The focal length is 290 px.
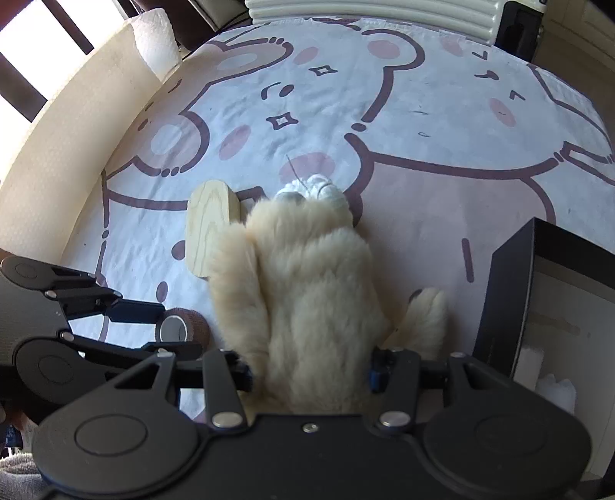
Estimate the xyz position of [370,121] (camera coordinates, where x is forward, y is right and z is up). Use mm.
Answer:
(258, 58, 145)

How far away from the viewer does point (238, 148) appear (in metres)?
0.277

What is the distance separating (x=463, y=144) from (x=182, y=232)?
0.290 meters

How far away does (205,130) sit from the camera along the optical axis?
0.984 ft

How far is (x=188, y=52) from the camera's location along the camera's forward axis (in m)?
0.418

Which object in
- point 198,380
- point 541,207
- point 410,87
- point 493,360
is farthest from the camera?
point 410,87

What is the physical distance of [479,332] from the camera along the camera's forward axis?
18.1cm

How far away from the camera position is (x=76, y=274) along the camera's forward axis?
0.509 feet

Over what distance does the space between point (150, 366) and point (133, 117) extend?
489 mm

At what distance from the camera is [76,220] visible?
0.330 metres

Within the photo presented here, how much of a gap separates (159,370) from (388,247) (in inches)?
7.19

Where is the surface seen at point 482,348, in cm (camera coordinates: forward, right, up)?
(16.6, 11.6, -5.7)

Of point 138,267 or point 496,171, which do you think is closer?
point 496,171

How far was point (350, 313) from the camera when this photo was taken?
102 mm

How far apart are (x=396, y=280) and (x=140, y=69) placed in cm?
51.2

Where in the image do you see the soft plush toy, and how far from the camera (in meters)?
[308,281], 0.105 meters

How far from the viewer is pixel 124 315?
177 mm
